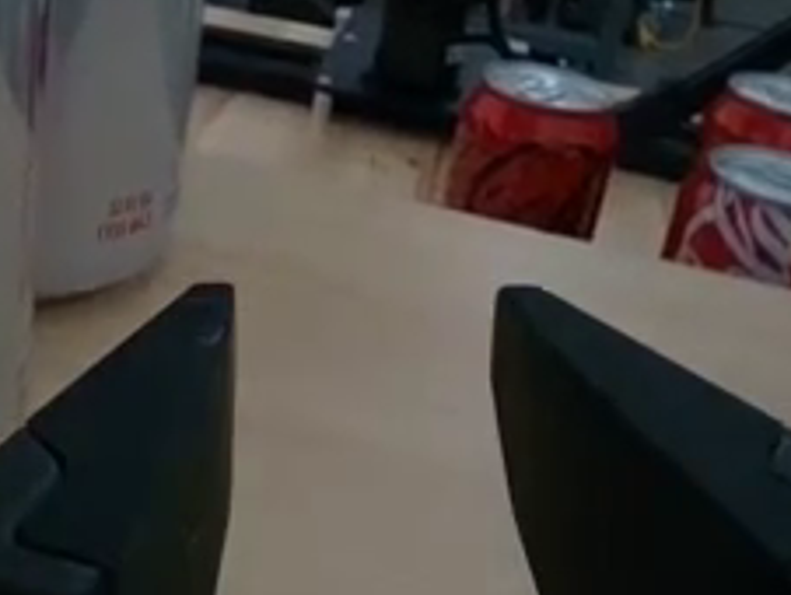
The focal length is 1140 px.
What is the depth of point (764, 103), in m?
0.478
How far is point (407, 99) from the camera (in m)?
0.739
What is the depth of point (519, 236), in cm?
28.6
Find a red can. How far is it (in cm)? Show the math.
Pixel: (537, 124)
Opposite edges: (460, 126), (613, 165)
Span in the image = sqrt((613 - 460)**2 + (165 - 126)**2) = 158 px
True span ~ 6.0 cm
Distance = focal length * true span / span in the image = 1140 * 6.0 / 158 = 43.3 cm
